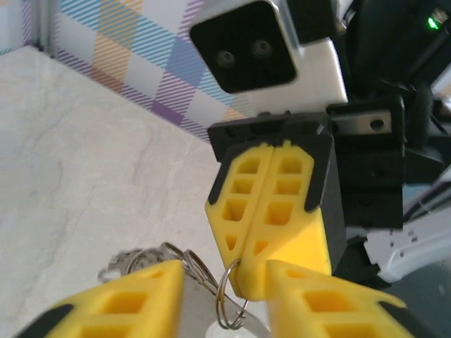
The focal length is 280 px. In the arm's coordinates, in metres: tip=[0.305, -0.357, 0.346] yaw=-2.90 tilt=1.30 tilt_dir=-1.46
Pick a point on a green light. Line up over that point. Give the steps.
Green light: pixel (433, 24)
Where the gripper would land: (221, 276)
Gap right in the image ~ 0.089 m
Gap up in the image ~ 0.123 m
Image right, in the arm's axes = (cos(yaw), sin(yaw)) = (cos(-2.90), sin(-2.90)) = (-0.971, -0.239)
Image up, in the arm's axes = (-sin(yaw), cos(yaw)) = (0.239, -0.971)
Move = gap right * image right + gap up * image up = 0.089 * (-0.971, -0.239) + 0.123 * (0.239, -0.971) = (-0.057, -0.141) m
Goal = tip + move = (0.305, -0.357) + (-0.057, -0.141) = (0.248, -0.498) m
Length of the move = sqrt((-0.057)**2 + (-0.141)**2) = 0.152 m
Lined up to begin with (within 0.02 m)? 0.152 >= 0.02, so no
